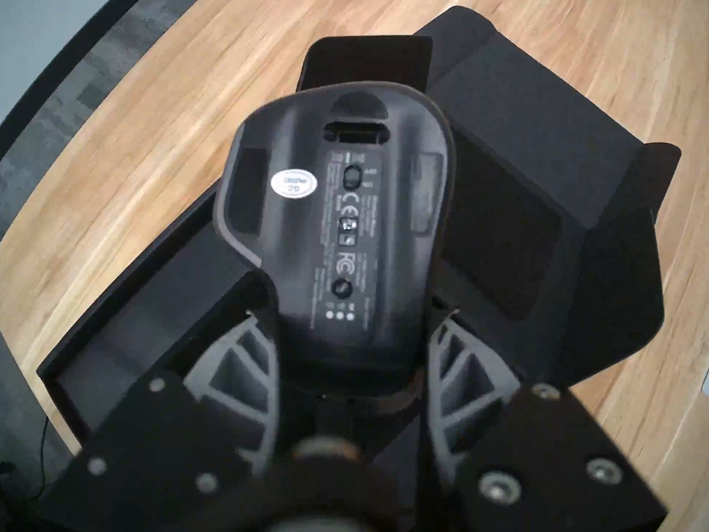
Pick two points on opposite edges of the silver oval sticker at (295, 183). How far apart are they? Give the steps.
True span ≈ 1.5 cm
Edge pixels: (270, 183), (317, 183)
Span in the image = 317 - 270 = 47 px
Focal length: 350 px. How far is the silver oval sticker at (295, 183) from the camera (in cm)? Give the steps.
Distance = focal length · true span / span in the image = 350 · 1.5 / 47 = 11.2 cm
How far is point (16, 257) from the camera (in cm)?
37.8
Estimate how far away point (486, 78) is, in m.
0.385
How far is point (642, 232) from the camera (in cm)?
22.6
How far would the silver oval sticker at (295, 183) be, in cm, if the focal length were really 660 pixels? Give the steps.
Distance = focal length · true span / span in the image = 660 · 1.5 / 47 = 21.1 cm
